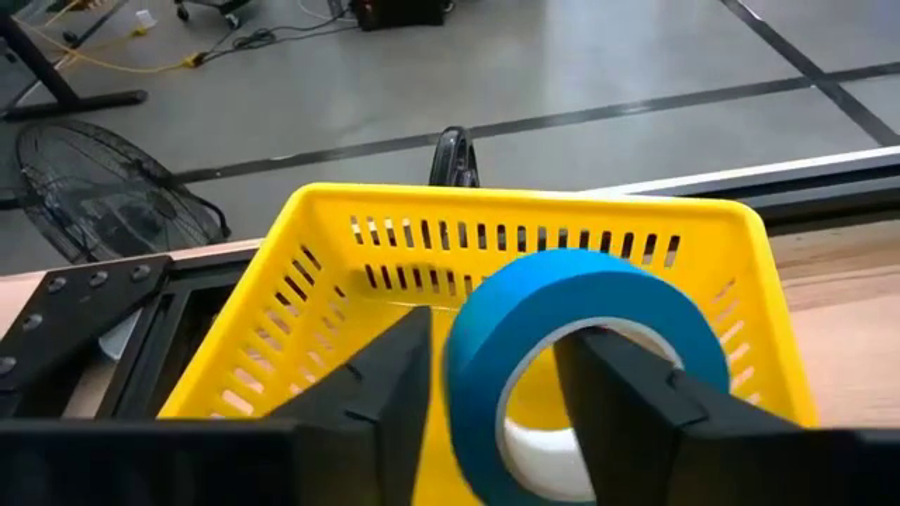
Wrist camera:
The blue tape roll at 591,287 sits 32 mm from the gripper's fingertips.
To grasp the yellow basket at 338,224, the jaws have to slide left.
